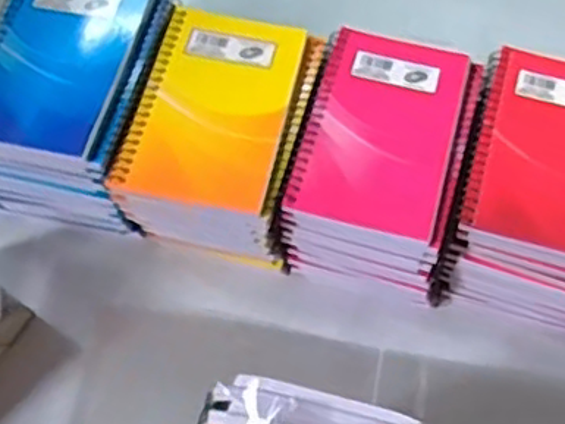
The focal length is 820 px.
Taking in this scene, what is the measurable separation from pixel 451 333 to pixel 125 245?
21.0 centimetres

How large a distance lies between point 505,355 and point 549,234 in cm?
9.4

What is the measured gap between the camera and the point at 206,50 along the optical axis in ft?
1.612

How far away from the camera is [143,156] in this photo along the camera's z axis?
45.5cm

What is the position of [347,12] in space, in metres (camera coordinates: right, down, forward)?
(0.051, -0.159, 0.653)

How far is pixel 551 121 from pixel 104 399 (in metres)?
0.304

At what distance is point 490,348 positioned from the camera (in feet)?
1.607

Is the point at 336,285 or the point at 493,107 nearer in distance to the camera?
the point at 493,107

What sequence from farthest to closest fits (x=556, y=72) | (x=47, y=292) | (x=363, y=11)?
(x=363, y=11) > (x=47, y=292) > (x=556, y=72)

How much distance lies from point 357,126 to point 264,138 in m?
0.053

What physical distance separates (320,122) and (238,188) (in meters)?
0.063

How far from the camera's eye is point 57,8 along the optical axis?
1.677ft

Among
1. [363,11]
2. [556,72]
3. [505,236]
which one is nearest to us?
[505,236]

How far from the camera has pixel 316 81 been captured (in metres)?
0.480

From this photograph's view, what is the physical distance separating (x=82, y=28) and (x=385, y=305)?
0.812 feet

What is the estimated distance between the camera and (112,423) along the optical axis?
48.2 centimetres

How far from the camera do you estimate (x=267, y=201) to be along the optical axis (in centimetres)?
44.4

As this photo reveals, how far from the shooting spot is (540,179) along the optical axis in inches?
17.54

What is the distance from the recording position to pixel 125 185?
1.471 ft

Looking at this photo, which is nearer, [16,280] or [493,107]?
[493,107]

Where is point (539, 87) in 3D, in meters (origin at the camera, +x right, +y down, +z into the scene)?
(0.151, -0.073, 0.472)

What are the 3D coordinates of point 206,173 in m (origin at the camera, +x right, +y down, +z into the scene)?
(-0.041, -0.020, 0.446)
